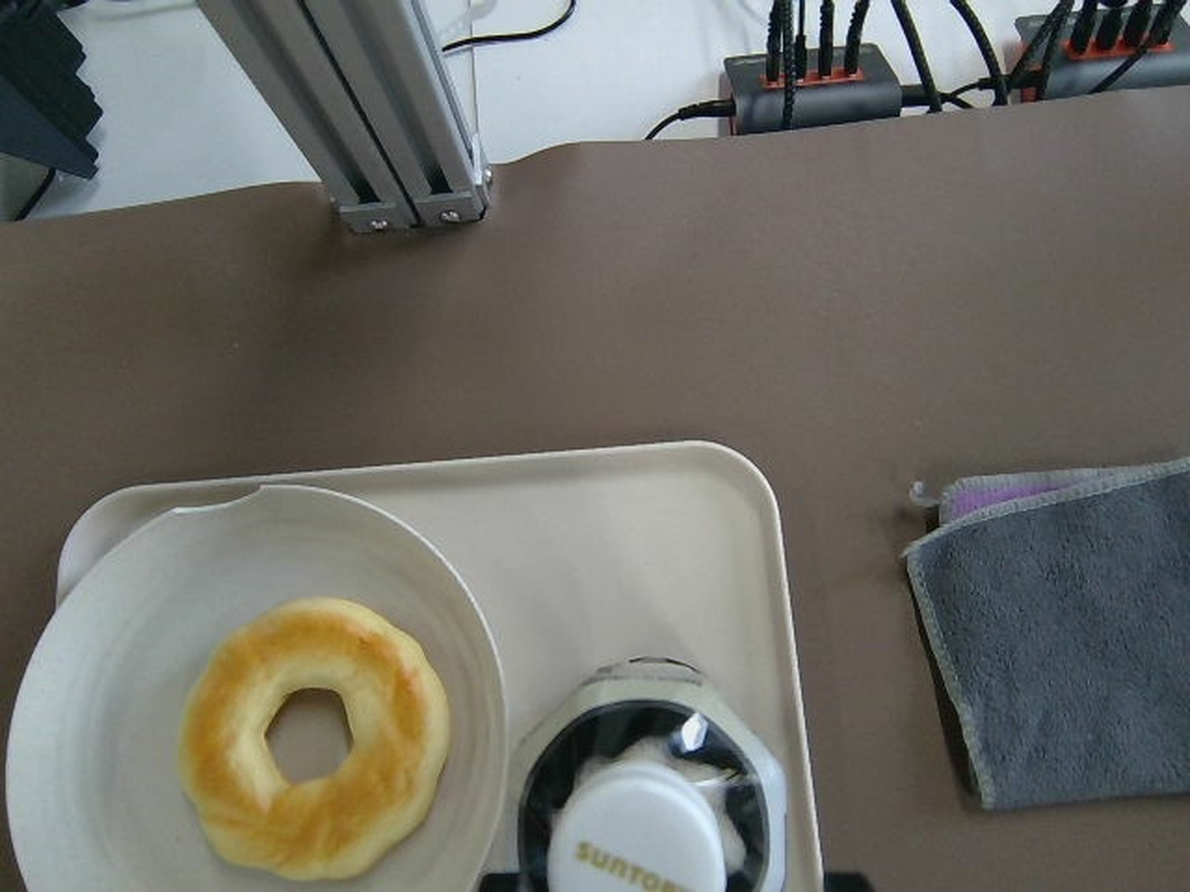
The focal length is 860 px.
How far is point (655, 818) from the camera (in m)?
0.17
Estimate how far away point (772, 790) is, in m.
0.21
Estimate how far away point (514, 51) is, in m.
0.54
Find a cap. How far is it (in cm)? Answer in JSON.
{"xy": [642, 835], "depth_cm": 17.4}
